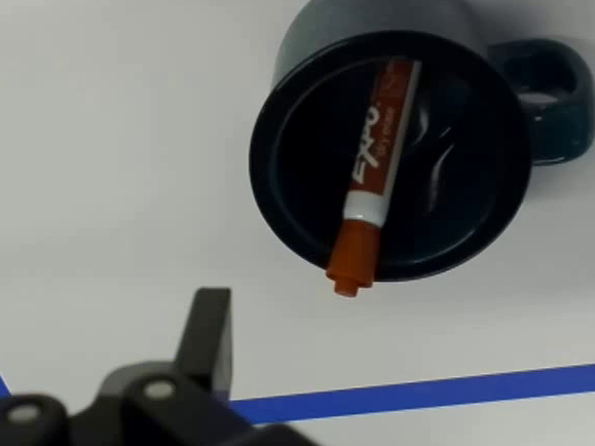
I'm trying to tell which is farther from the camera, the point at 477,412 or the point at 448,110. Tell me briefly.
The point at 477,412.
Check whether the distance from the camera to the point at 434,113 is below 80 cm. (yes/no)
Yes
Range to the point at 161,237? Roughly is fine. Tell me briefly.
Close to 41 cm.
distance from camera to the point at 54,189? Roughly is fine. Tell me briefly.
The point at 54,189 sits about 40 cm away.
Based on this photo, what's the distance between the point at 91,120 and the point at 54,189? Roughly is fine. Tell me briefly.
Around 5 cm.
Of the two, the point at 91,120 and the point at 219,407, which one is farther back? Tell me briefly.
I think the point at 91,120.
